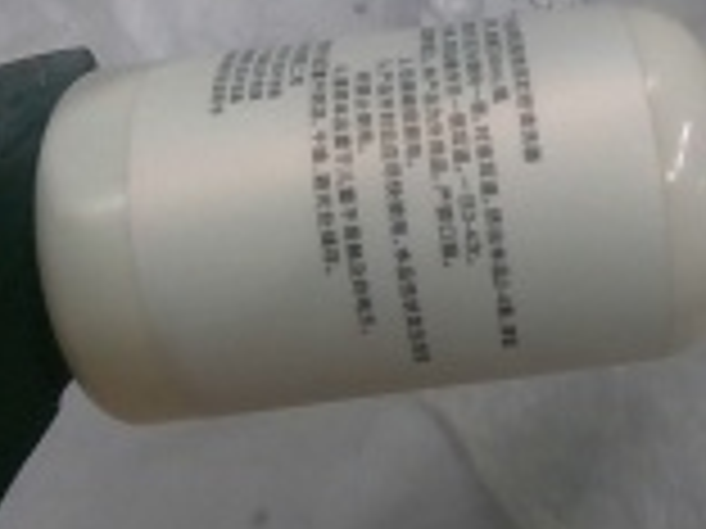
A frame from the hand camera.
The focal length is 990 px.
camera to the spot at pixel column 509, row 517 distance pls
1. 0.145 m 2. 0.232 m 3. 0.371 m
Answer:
1
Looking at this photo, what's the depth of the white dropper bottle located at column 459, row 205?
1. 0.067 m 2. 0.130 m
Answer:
1
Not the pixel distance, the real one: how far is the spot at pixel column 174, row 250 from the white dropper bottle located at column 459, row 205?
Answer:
0.020 m
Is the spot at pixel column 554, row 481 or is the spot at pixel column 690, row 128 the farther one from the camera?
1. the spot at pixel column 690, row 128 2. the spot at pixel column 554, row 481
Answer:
2
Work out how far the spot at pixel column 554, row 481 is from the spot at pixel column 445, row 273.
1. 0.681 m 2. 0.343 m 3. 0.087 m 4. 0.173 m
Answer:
3
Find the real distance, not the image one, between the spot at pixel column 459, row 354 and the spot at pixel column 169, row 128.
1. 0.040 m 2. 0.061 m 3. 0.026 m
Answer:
3
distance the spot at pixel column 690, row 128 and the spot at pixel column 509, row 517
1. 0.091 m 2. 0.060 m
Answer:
1
